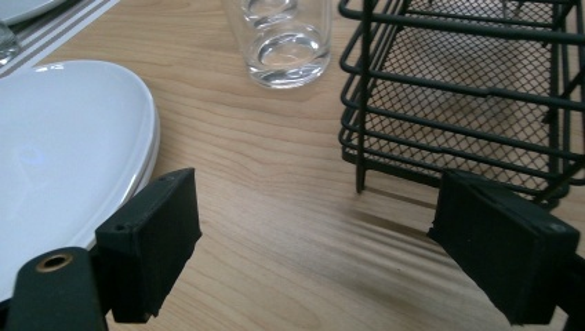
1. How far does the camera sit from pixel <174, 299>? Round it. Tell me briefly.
Close to 14 cm.
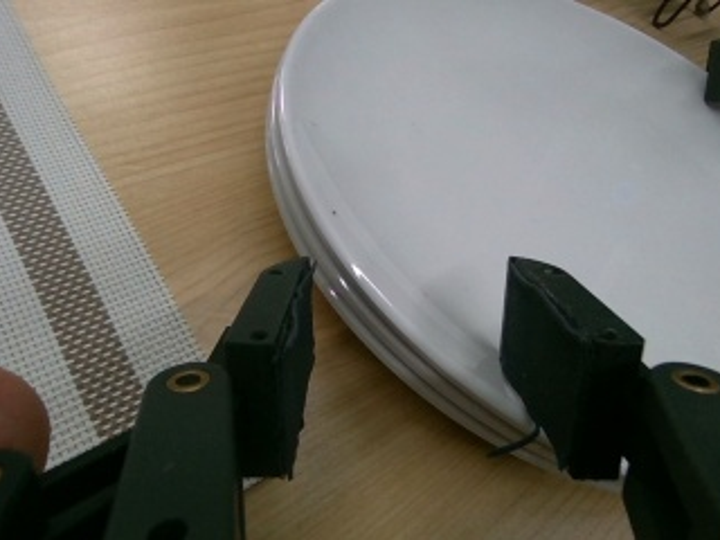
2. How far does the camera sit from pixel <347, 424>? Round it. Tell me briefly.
Close to 12 cm.
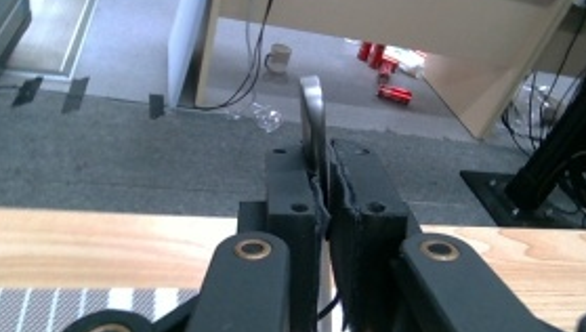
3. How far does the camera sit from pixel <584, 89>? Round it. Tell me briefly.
Close to 135 cm.
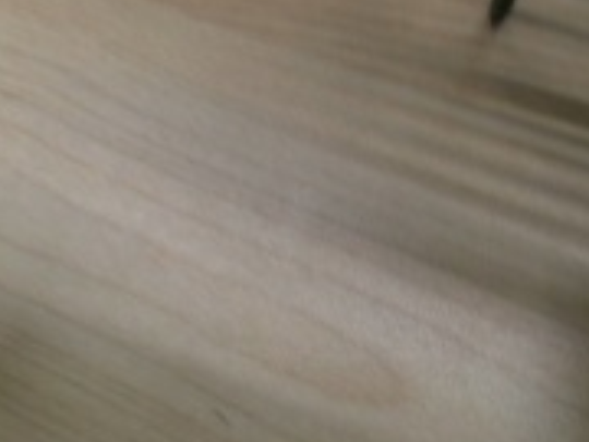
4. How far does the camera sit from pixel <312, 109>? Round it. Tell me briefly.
Close to 12 cm.
